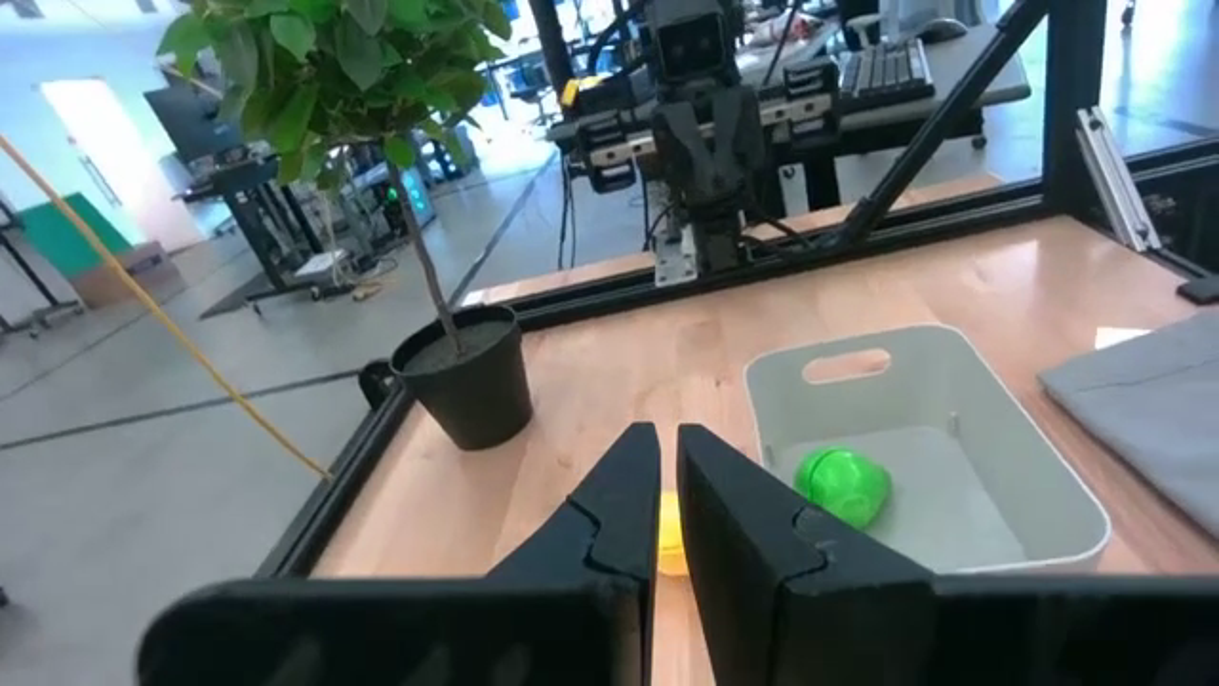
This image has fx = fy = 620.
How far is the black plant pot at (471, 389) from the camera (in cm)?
53.6
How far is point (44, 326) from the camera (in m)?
5.355
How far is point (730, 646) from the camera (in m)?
0.076
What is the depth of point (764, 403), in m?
0.439
